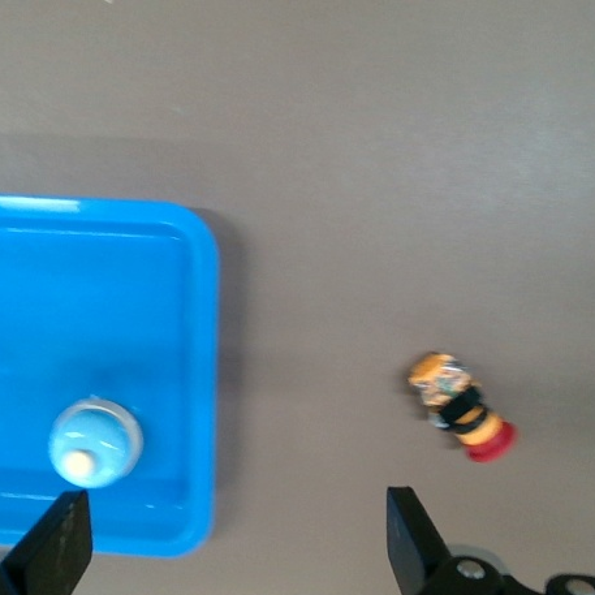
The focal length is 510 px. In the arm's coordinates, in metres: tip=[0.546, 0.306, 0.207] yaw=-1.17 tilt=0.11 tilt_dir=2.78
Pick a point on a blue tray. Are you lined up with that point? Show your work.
Blue tray: at (3, 309)
Where the gripper would land: (275, 340)
Gap right in the image: about -0.201 m
Gap up in the image: about 0.025 m
Image right, in the arm's axes = (cos(yaw), sin(yaw)) = (cos(-1.17), sin(-1.17)) = (0.390, -0.921)
Image up, in the arm's axes = (-sin(yaw), cos(yaw)) = (0.921, 0.390)
Move = gap right * image right + gap up * image up = -0.201 * (0.390, -0.921) + 0.025 * (0.921, 0.390) = (-0.055, 0.195) m
New position = tip + move = (0.546, 0.306) + (-0.055, 0.195) = (0.491, 0.501) m
Length of the move = sqrt((-0.055)^2 + 0.195^2) = 0.203 m
Lined up (within 0.02 m)? 0.203 >= 0.02, so no
